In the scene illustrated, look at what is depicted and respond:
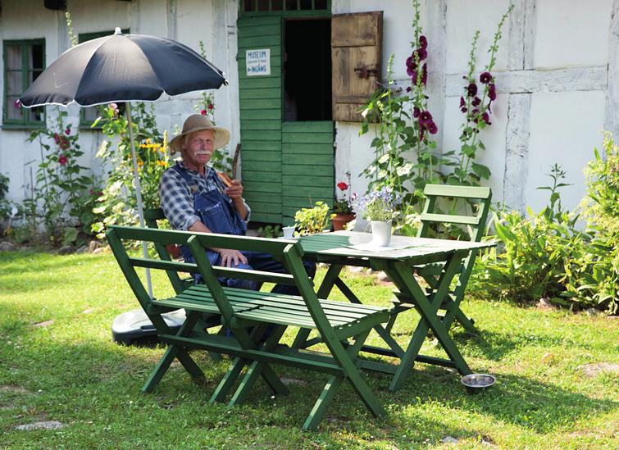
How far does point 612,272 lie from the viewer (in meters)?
5.67

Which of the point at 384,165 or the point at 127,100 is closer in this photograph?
the point at 127,100

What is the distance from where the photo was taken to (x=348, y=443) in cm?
346

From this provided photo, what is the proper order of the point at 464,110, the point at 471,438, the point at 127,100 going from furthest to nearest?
the point at 464,110 > the point at 127,100 > the point at 471,438

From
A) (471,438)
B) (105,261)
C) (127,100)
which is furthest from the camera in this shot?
(105,261)

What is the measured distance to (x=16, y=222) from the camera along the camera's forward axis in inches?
430

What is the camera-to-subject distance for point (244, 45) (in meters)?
8.66

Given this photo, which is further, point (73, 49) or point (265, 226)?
point (265, 226)

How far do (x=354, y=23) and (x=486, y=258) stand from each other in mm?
2634

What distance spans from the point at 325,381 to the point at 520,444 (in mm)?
1225

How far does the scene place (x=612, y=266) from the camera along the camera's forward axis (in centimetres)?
565

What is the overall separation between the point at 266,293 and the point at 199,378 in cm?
63

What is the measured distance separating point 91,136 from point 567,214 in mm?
6296

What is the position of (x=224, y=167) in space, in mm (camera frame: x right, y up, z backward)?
(-881, 593, -8766)

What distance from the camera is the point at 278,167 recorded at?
8.54 m

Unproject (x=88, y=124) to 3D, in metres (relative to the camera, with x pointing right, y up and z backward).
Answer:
(-2.72, 1.24, -10.45)

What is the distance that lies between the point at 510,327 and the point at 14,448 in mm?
3135

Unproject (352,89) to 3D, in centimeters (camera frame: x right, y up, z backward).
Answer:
(39, 122, -767)

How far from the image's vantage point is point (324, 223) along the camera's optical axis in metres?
7.75

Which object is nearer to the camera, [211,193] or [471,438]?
[471,438]

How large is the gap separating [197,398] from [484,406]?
4.48 feet

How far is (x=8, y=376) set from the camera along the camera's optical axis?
461cm

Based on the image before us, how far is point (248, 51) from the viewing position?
8641mm
